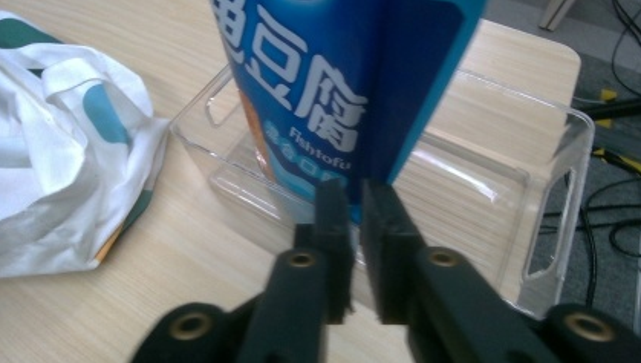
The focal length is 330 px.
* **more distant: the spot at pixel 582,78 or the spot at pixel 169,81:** the spot at pixel 582,78
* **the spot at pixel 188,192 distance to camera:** 29 cm
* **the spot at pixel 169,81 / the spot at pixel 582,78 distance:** 137 cm
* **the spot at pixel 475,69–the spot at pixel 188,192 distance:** 32 cm
